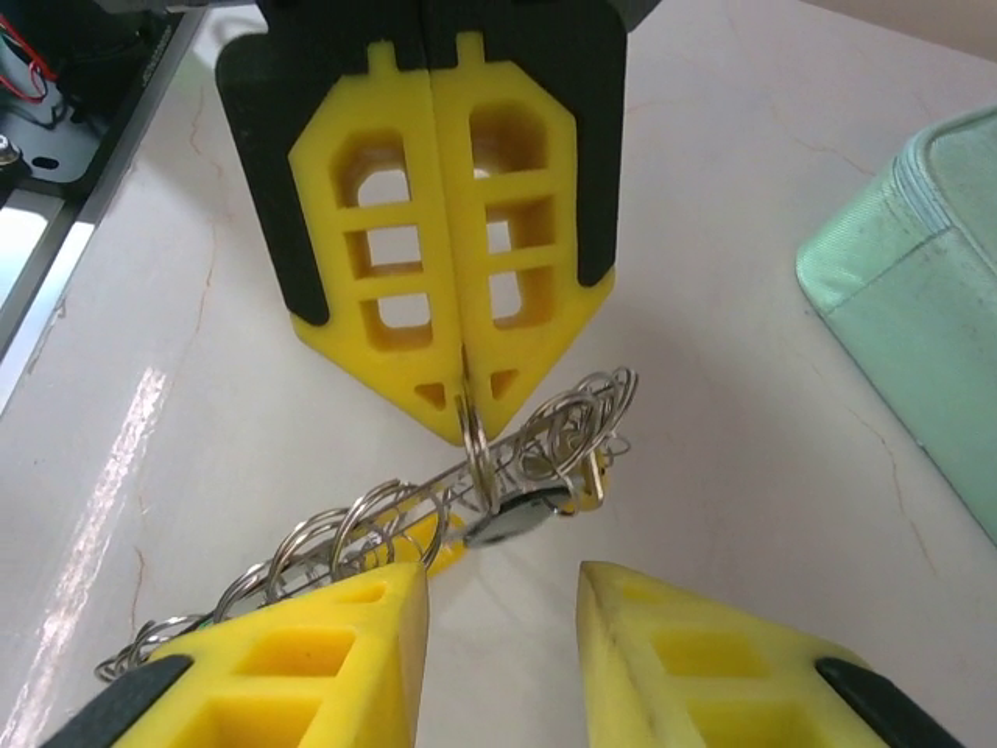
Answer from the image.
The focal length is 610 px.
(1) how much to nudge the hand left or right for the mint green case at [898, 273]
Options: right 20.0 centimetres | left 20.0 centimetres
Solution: right 20.0 centimetres
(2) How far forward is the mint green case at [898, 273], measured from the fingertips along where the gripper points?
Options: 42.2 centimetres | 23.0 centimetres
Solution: 23.0 centimetres
